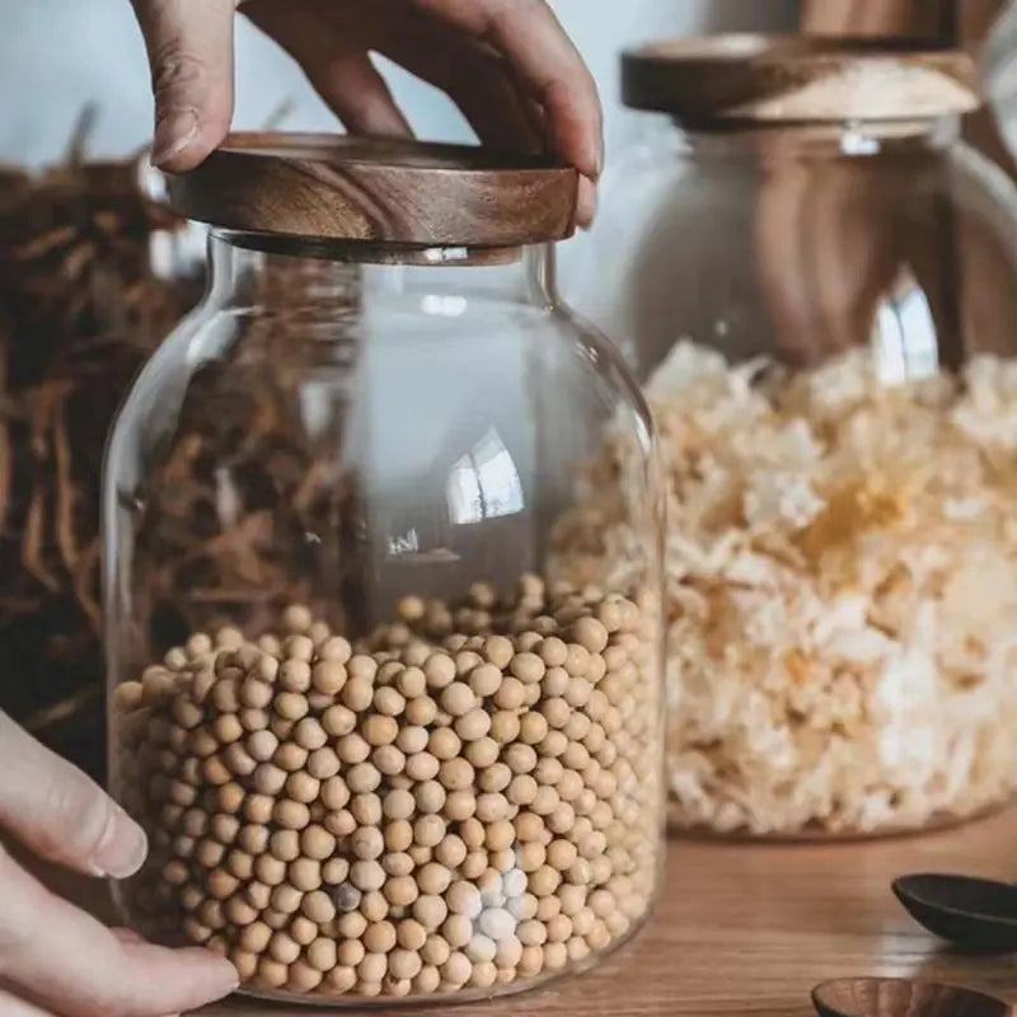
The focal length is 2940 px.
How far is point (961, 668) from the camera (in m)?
0.790
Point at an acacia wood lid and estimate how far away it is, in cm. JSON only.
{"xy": [379, 193], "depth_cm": 64.9}
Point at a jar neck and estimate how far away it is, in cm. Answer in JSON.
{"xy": [371, 273], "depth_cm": 71.3}
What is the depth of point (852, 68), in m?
0.774
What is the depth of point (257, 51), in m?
0.881
